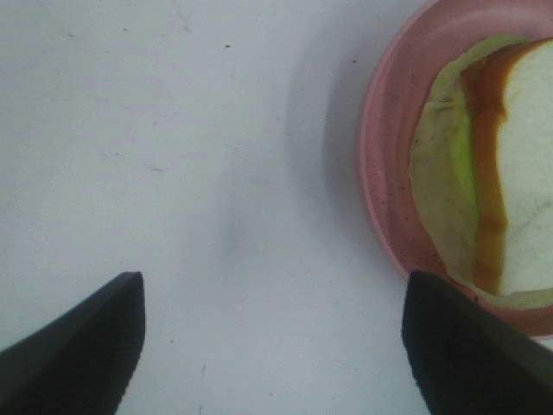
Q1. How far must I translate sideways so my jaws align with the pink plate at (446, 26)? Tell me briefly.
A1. 10 centimeters to the right, approximately.

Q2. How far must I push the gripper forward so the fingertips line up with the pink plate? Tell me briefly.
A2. Around 17 centimeters forward.

